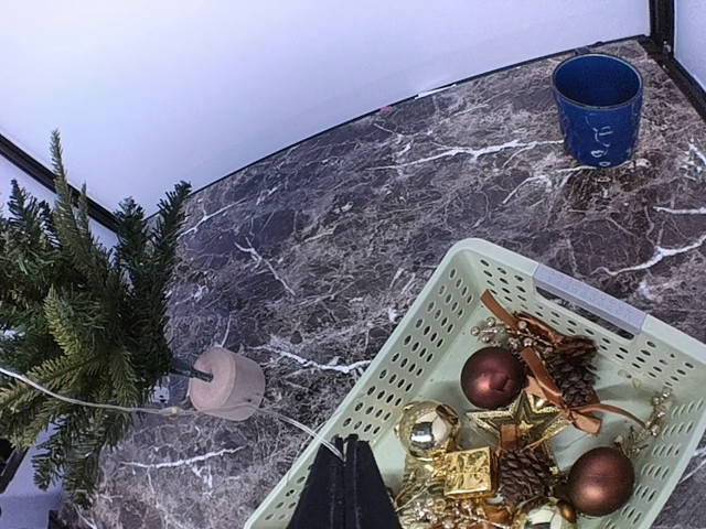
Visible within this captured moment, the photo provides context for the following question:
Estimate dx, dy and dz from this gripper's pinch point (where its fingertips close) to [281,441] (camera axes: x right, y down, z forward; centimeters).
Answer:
(-6.3, 12.9, 26.2)

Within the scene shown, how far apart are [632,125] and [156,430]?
0.673 m

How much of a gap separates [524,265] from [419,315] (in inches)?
3.21

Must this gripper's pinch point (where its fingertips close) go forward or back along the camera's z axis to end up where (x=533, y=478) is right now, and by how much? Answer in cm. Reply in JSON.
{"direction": "forward", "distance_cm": 10.6}

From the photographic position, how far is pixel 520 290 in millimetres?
256

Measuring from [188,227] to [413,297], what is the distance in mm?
480

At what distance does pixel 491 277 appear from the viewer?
274 millimetres

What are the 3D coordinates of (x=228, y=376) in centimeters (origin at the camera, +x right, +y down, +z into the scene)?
(-11.6, 11.3, 36.1)

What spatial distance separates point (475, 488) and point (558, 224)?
0.793ft

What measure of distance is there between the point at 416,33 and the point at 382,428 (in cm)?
48.0

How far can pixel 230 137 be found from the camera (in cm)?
62.8

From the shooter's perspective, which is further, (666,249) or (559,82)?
(559,82)

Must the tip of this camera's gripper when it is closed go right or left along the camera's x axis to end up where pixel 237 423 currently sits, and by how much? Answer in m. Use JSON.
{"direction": "left", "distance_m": 0.120}

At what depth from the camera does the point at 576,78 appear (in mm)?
294

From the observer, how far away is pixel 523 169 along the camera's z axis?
36.0cm

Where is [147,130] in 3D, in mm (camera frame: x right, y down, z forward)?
(-366, -251, 612)

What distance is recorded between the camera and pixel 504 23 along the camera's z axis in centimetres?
40.8

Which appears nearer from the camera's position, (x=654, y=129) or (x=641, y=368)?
(x=641, y=368)

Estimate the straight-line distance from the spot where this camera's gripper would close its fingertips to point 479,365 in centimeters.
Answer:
18.8

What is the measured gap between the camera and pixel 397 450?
0.291 metres

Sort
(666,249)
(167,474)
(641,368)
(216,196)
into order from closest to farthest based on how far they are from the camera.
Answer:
(641,368)
(666,249)
(167,474)
(216,196)

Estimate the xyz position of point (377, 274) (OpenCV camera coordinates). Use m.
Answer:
(0.037, 0.011, 0.395)

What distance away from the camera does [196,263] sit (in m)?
0.588

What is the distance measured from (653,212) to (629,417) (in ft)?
0.631

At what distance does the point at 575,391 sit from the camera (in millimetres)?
220

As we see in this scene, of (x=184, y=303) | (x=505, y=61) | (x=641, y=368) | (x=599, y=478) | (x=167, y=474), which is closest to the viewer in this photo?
(x=599, y=478)

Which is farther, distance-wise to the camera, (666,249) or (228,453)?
(228,453)
